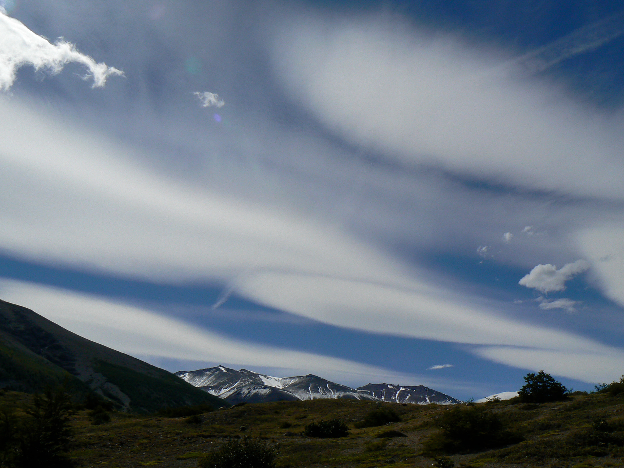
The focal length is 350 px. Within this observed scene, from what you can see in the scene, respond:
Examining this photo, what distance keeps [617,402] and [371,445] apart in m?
19.7

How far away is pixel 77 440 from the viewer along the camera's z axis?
84.2ft

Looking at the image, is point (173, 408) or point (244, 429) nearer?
point (244, 429)

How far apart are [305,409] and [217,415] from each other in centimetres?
1335

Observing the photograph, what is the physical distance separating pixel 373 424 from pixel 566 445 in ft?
71.5

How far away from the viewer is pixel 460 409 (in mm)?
24734

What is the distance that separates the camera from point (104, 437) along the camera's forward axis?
27188 millimetres

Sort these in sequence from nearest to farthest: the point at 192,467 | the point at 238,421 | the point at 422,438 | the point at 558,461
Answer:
the point at 558,461 < the point at 192,467 < the point at 422,438 < the point at 238,421

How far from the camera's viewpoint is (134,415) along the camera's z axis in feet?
174

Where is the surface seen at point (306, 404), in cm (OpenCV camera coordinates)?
(-79, 2542, 5159)

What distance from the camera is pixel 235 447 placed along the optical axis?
54.3 feet

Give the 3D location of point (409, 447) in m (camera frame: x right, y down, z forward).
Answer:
(6.41, 14.06, 22.84)

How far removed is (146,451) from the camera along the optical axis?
23969 mm

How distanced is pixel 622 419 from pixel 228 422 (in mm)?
34785

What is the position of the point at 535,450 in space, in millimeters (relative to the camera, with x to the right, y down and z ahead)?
(11292, 10953, 17516)

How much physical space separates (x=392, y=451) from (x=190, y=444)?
49.7 feet

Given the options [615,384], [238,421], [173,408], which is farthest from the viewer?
[173,408]

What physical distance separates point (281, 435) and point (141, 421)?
16474 millimetres

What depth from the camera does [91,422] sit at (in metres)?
37.4

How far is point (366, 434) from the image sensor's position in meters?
30.0

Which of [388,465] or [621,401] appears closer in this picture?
[388,465]

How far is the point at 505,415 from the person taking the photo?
28.6 m

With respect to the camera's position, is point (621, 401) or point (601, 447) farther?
point (621, 401)
